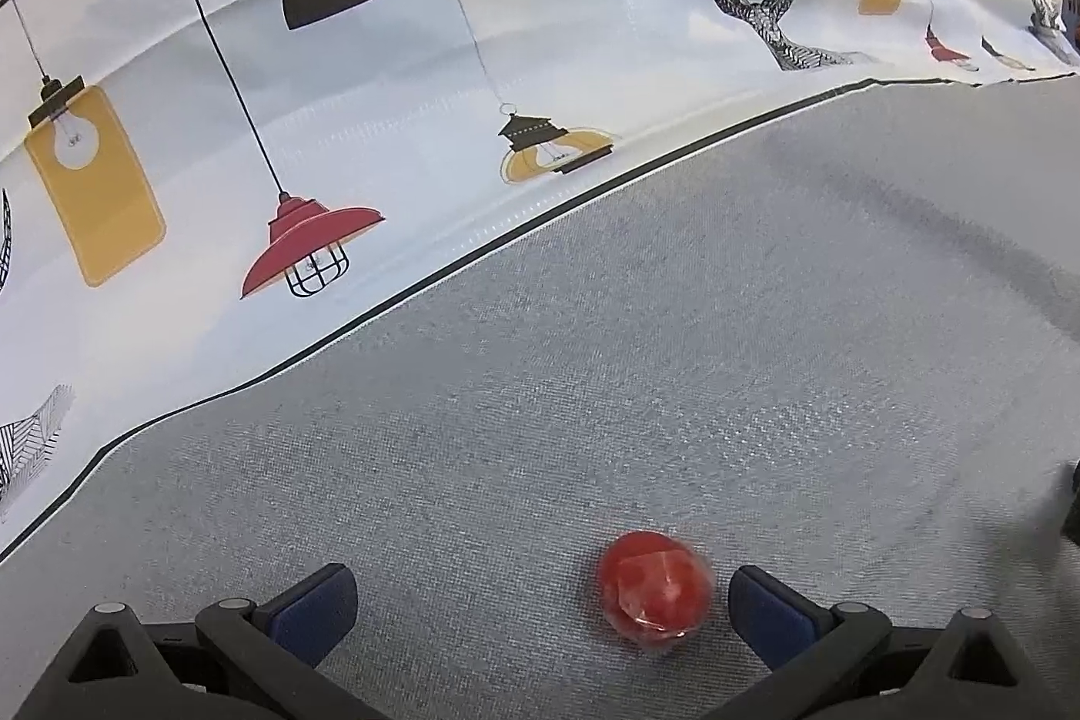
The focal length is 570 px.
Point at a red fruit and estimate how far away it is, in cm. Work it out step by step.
Location: (655, 586)
Opposite edges: (628, 637), (676, 541)
Apparent span = sqrt((676 - 628)^2 + (637 - 541)^2) = 107 px
Real span: about 2.8 cm
Distance from the camera = focal length * real span / apparent span = 570 * 2.8 / 107 = 14.9 cm
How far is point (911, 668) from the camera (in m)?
0.08
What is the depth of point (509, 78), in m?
0.29
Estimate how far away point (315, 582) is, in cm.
11.8
